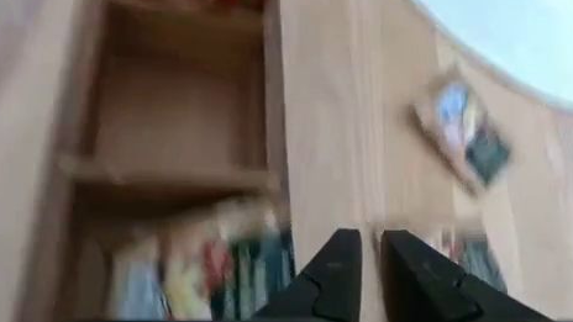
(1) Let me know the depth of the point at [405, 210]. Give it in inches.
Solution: 9
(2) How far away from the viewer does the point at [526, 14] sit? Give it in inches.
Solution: 14
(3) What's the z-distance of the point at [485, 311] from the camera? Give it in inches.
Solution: 2
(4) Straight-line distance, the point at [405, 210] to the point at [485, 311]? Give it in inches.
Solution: 7
